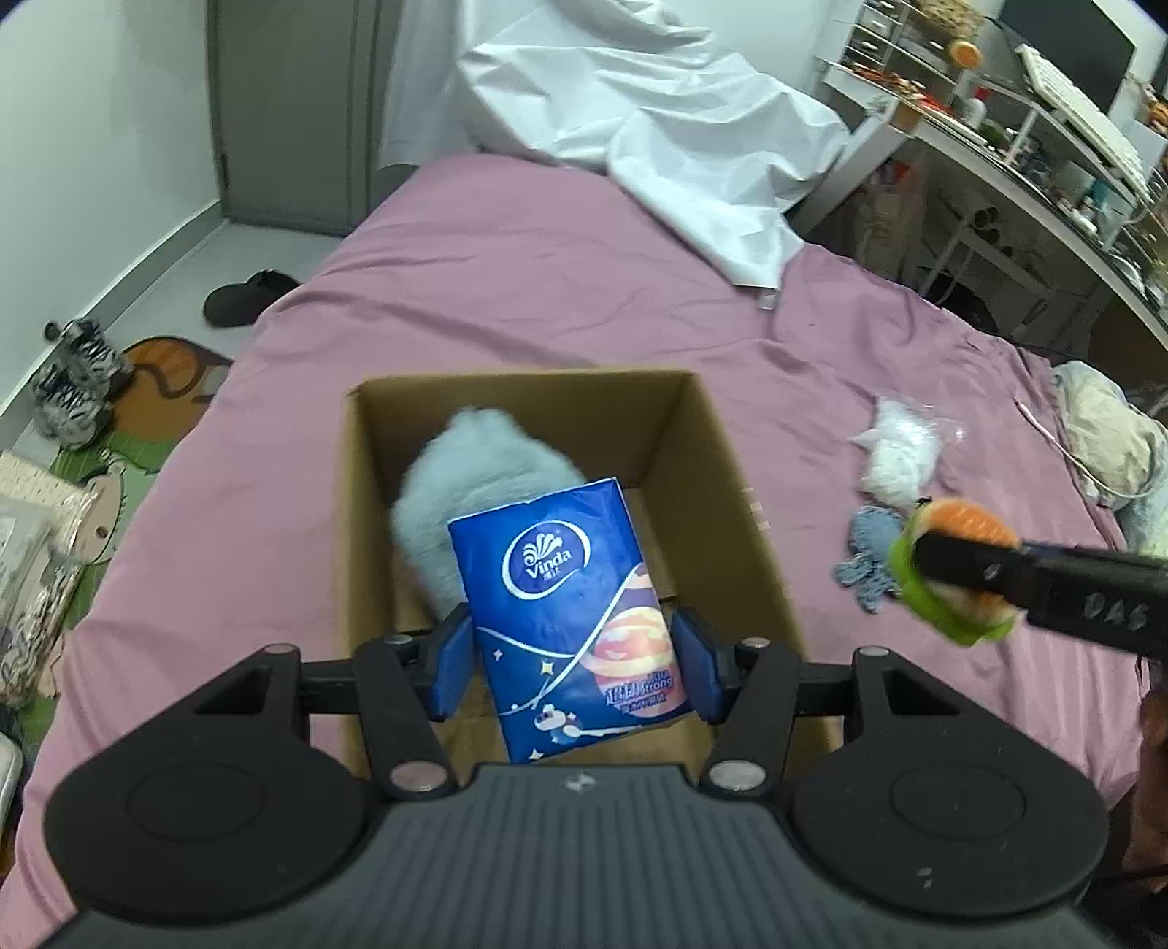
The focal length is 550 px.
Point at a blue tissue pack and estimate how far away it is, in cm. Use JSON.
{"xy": [566, 611], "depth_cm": 13.7}
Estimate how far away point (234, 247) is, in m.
1.149
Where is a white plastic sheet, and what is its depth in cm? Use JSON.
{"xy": [610, 87], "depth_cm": 62.8}
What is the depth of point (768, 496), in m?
0.335
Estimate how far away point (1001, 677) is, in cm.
27.7
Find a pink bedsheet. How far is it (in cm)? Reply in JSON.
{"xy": [493, 261], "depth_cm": 43.7}
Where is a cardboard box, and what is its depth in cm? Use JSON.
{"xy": [642, 426], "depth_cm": 27.2}
